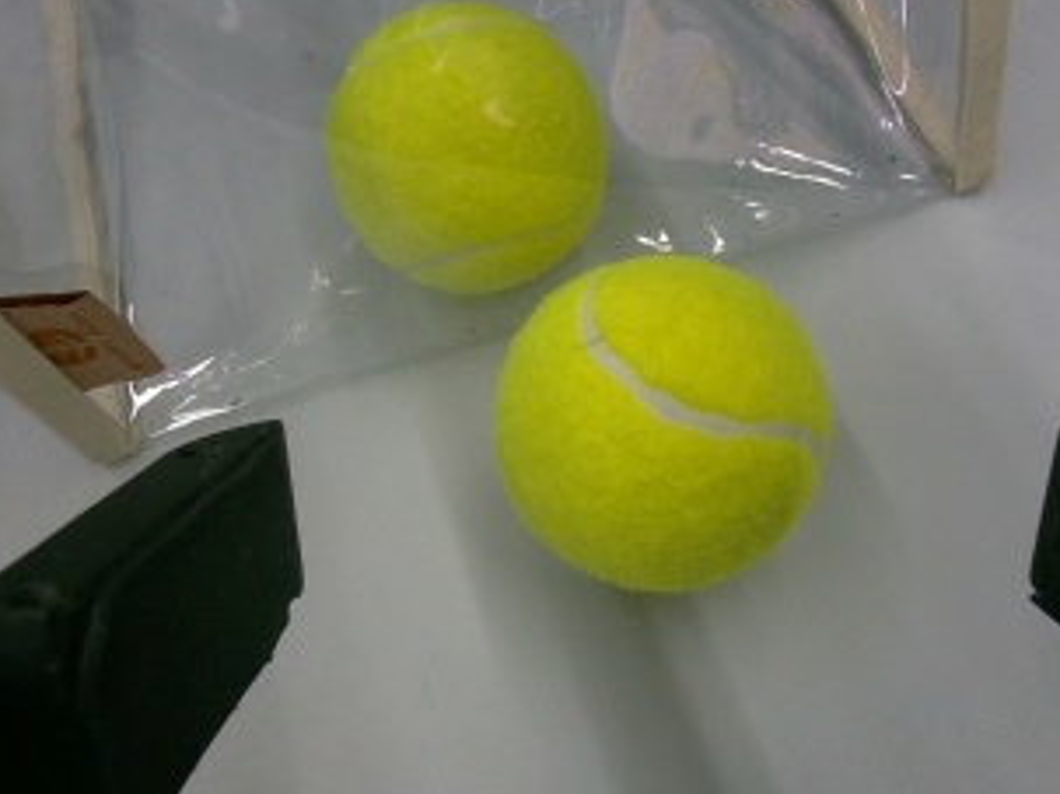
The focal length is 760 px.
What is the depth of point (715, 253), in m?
0.21
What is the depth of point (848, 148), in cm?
22.5
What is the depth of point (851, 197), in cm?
21.7
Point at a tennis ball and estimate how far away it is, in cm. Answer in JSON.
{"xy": [659, 410], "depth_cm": 12.4}
